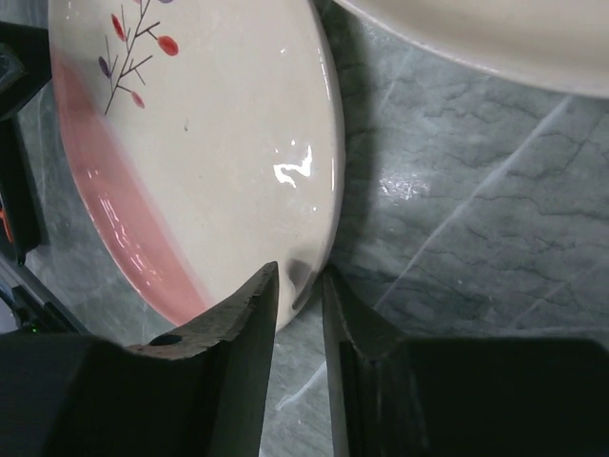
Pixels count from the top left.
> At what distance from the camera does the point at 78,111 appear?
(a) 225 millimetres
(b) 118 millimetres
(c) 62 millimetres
(a) 225 millimetres
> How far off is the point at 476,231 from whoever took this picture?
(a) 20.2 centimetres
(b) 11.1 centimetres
(b) 11.1 centimetres
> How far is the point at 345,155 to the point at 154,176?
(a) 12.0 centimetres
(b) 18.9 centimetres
(a) 12.0 centimetres
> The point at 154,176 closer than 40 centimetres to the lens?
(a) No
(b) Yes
(b) Yes
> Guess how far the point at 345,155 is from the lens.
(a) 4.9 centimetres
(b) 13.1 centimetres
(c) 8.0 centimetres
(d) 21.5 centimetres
(b) 13.1 centimetres
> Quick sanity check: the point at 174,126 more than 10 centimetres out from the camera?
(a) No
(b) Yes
(b) Yes
